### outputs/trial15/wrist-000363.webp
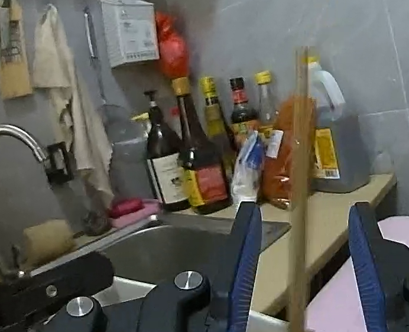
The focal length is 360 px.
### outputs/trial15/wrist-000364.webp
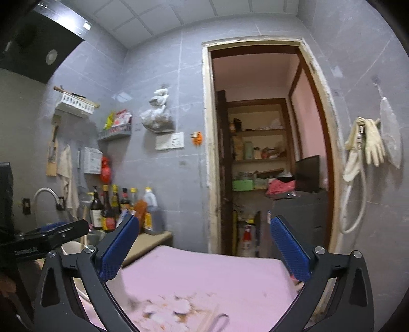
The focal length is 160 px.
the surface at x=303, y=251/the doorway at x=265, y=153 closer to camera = The surface at x=303, y=251.
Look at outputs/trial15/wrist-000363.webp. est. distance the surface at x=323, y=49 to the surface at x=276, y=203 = 314mm.
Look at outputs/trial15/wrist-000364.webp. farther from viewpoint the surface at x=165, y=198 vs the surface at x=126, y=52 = The surface at x=126, y=52.
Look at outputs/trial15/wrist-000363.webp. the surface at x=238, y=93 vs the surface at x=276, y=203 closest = The surface at x=276, y=203.
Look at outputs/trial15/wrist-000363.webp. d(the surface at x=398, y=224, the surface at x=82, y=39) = 746mm.
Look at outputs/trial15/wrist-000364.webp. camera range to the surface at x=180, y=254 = 527mm.
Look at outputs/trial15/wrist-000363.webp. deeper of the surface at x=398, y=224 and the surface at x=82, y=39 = The surface at x=82, y=39.
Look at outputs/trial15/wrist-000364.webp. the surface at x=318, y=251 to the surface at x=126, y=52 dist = 1768mm.
